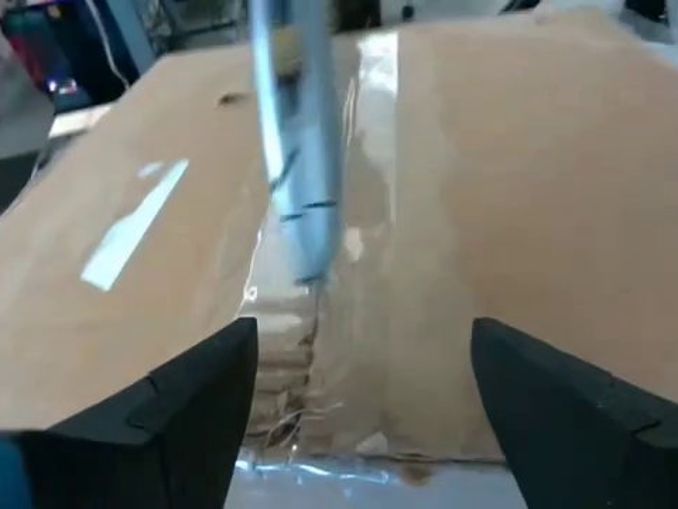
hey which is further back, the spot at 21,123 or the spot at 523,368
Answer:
the spot at 21,123
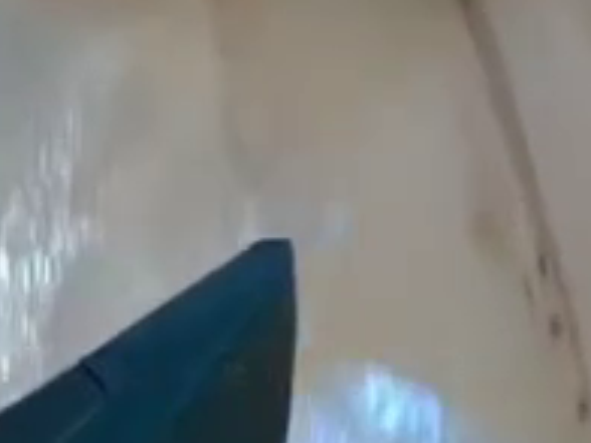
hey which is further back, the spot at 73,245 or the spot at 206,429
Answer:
the spot at 73,245
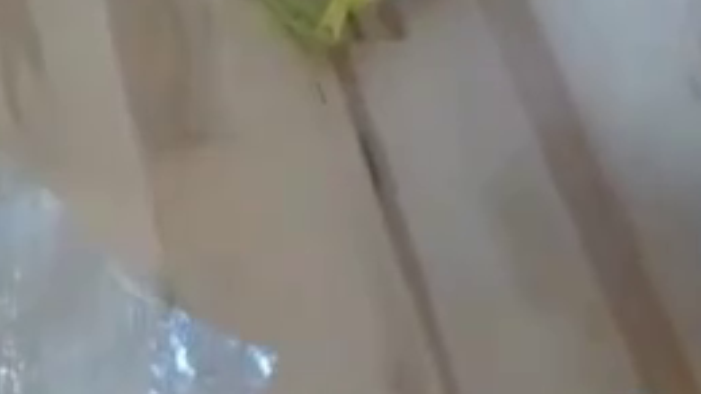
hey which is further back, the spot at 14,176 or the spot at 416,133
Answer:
the spot at 416,133
